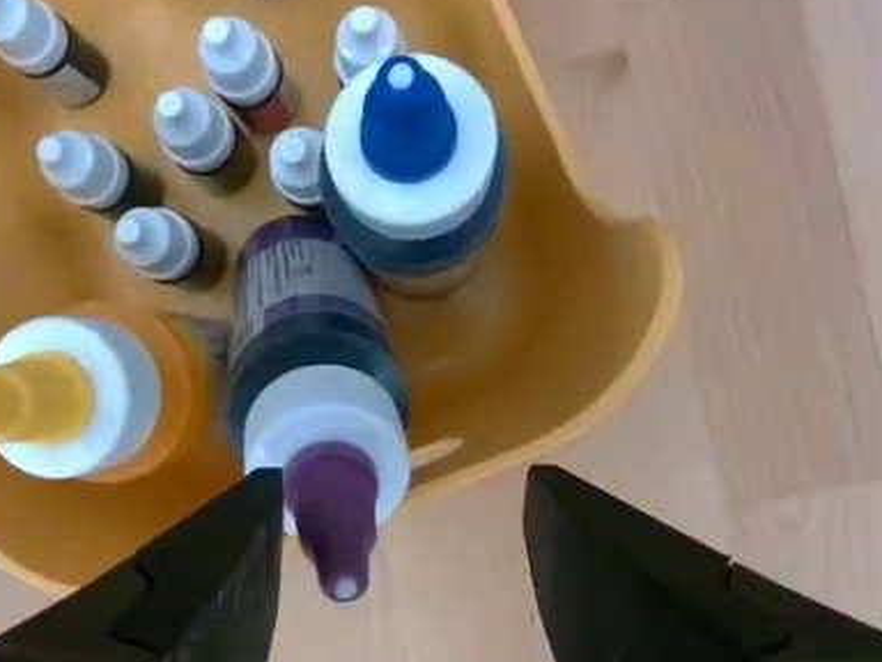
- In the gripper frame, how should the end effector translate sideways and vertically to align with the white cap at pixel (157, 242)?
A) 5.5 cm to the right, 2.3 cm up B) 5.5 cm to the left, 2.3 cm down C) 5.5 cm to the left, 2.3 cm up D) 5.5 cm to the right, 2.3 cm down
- C)
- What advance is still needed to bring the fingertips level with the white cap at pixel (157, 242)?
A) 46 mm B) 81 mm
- B)
